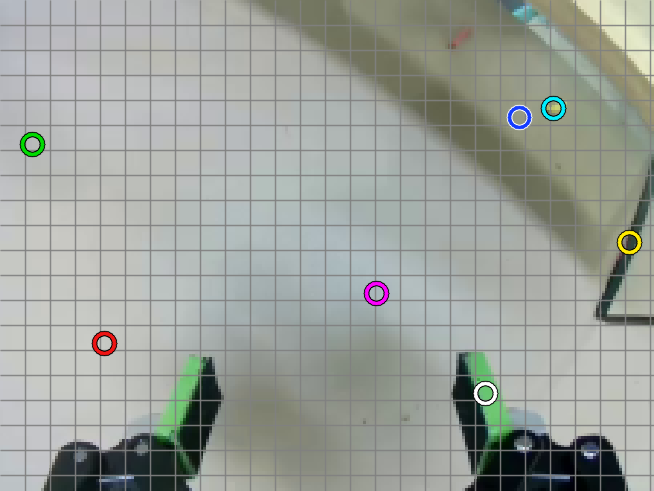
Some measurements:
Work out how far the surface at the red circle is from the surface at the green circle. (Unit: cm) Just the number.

14.5

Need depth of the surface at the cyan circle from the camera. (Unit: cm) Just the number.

27.9

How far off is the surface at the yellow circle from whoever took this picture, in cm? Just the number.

27.7

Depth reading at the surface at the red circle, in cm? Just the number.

22.7

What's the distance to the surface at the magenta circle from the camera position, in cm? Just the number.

25.0

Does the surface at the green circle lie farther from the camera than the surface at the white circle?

Yes.

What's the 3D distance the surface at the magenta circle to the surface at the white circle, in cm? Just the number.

14.5

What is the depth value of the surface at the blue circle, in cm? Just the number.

27.5

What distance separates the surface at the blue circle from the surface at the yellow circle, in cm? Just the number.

13.8

